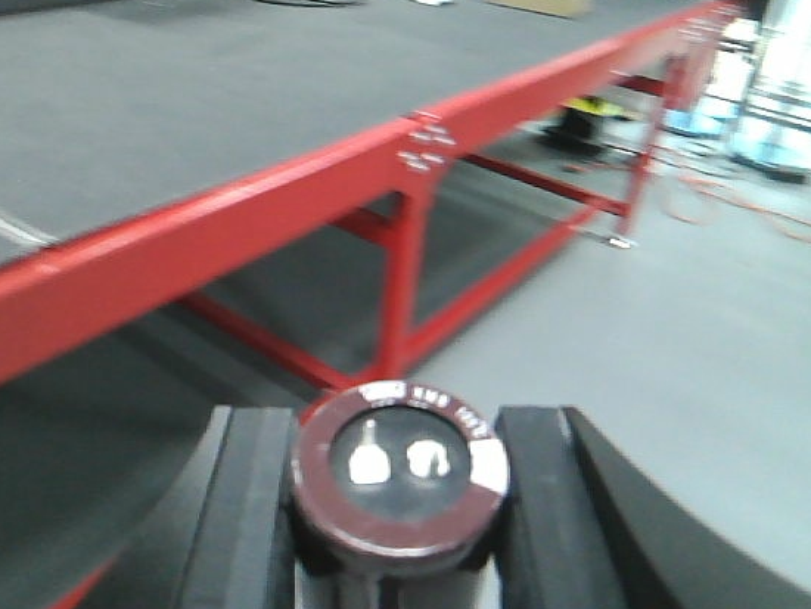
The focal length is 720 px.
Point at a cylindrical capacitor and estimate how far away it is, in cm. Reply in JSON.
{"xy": [400, 469], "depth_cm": 9.9}
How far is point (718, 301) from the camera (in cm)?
214.8
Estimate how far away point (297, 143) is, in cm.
96.1
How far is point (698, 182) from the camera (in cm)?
289.8
